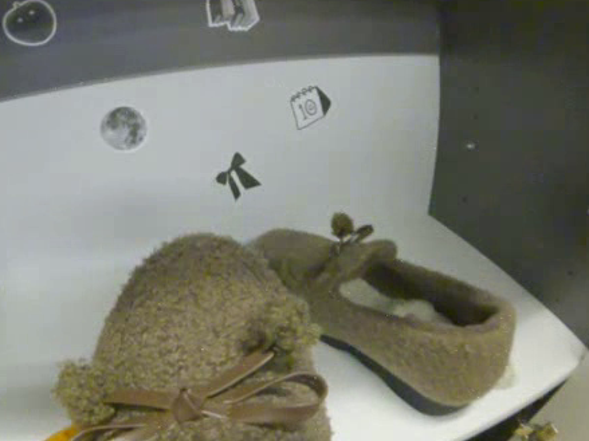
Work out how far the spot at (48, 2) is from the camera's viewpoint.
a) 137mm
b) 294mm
b) 294mm
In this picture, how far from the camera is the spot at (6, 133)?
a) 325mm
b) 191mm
a) 325mm
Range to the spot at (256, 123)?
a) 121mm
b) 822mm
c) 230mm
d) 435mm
d) 435mm
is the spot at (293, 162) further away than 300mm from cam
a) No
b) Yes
b) Yes
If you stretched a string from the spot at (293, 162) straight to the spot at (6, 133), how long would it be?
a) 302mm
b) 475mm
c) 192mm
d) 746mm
a) 302mm
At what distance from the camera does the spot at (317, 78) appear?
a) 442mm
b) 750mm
a) 442mm
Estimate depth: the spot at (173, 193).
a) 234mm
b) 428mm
b) 428mm
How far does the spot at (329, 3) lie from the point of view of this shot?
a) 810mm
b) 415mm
b) 415mm
